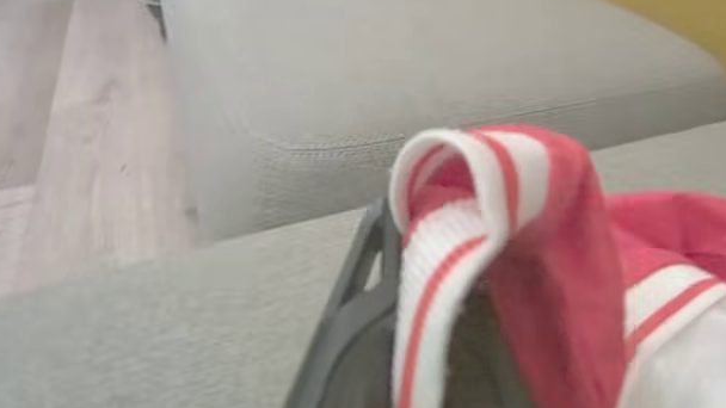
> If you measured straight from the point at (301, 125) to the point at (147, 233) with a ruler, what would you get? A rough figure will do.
The segment joining the point at (301, 125) and the point at (147, 233) has a length of 0.54 metres.
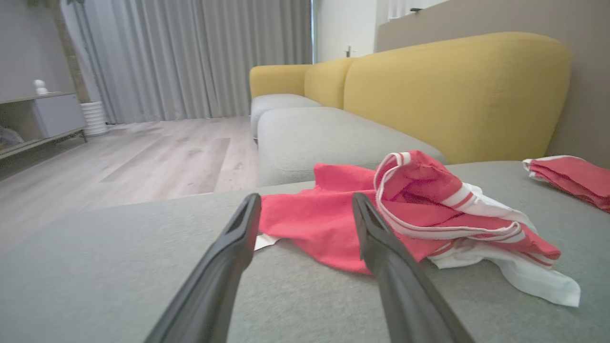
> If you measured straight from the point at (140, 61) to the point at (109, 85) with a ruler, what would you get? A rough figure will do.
The segment joining the point at (140, 61) and the point at (109, 85) has a length of 0.52 metres.
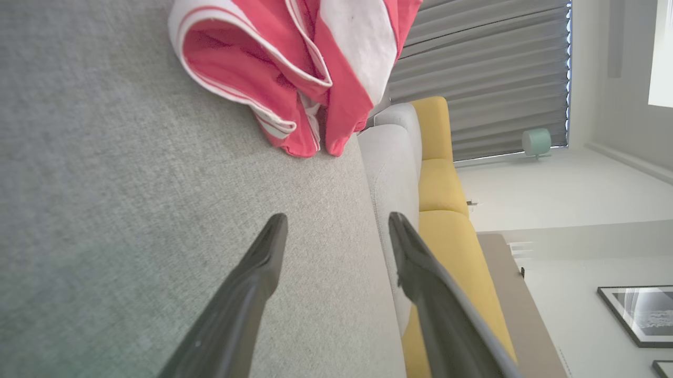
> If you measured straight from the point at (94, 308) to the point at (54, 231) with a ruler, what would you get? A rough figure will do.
The segment joining the point at (94, 308) and the point at (54, 231) has a length of 0.03 metres.
